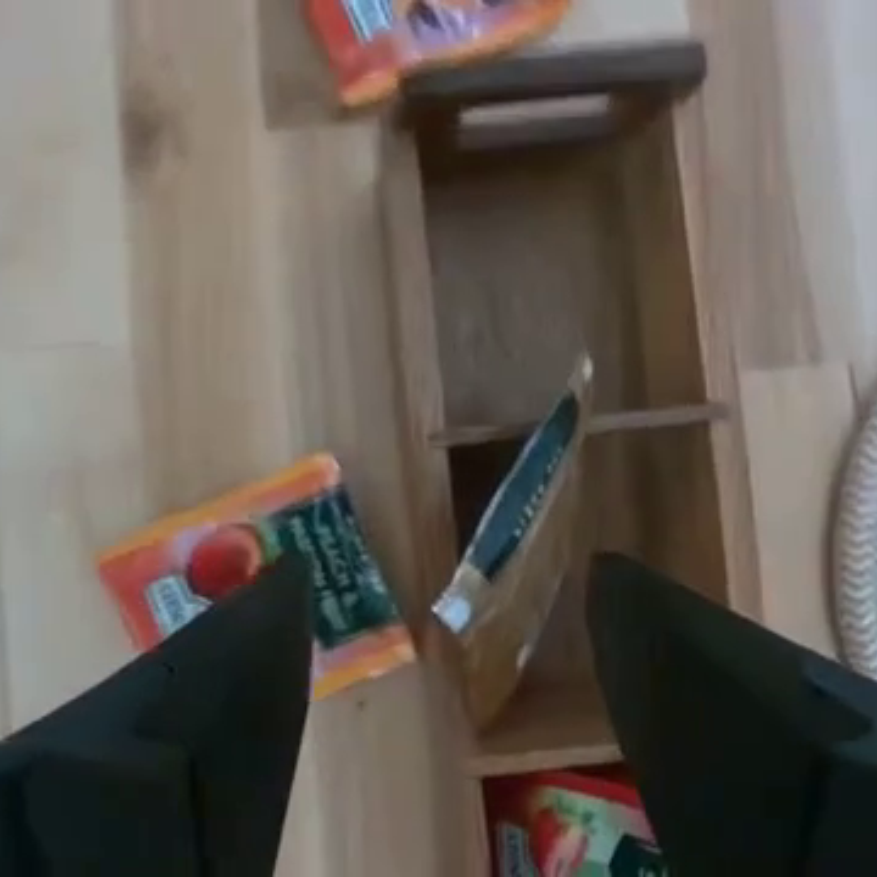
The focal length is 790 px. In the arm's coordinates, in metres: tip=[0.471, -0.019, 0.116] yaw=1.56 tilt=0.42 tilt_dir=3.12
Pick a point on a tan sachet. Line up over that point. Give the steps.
Tan sachet: at (520, 549)
Going straight down, the gripper lands at: (418, 544)
Offset right in the picture ≈ 0.017 m
Offset up in the picture ≈ 0.001 m
Picture right, in the arm's axes = (cos(yaw), sin(yaw)) = (cos(1.56), sin(1.56)) = (0.011, 1.000)
Picture up, in the arm's axes = (-sin(yaw), cos(yaw)) = (-1.000, 0.011)
Move = offset right × picture right + offset up × picture up = 0.017 × (0.011, 1.000) + 0.001 × (-1.000, 0.011) = (-0.001, 0.017) m
Target = tip + move = (0.471, -0.019) + (-0.001, 0.017) = (0.470, -0.002) m
Distance to move = √((-0.001)² + 0.017²) = 0.017 m
Lined up already (within 0.02 m)? 0.017 < 0.02, so yes
